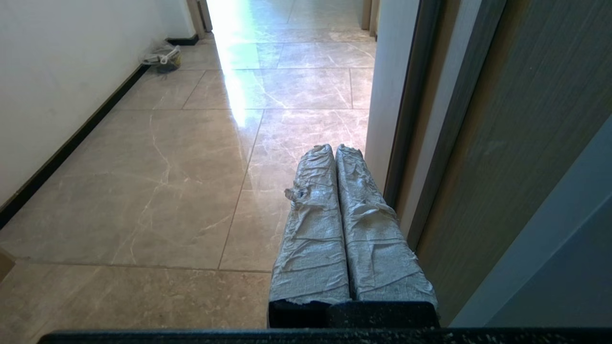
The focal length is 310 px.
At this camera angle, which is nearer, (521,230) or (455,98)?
(455,98)

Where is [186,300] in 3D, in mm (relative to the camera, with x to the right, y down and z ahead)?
(-318, 336, 812)

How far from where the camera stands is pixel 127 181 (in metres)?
1.146

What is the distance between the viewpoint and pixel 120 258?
2.994 ft

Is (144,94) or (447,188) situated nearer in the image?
(447,188)

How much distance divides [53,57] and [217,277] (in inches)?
44.23

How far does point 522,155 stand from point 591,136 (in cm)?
3.9

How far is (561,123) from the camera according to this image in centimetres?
18.6

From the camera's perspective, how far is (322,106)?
1.457 m

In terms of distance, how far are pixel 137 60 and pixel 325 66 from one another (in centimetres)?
106.4

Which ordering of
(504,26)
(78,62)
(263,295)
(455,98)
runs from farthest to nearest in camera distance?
1. (78,62)
2. (263,295)
3. (455,98)
4. (504,26)

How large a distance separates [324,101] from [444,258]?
1.264m

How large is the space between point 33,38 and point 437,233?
4.996 ft

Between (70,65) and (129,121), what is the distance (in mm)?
309

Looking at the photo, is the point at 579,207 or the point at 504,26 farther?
the point at 579,207

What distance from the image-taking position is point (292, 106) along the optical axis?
1462 mm

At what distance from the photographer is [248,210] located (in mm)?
1021

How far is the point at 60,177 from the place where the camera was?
1178 millimetres

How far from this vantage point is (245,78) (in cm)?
169.1

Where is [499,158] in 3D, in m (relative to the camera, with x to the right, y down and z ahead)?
(0.130, -0.010, 0.207)

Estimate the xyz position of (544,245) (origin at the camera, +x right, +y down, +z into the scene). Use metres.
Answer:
(0.227, 0.069, 0.292)

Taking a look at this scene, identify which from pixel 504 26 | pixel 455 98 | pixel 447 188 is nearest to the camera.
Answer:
pixel 504 26

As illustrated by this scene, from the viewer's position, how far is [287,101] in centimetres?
149.9
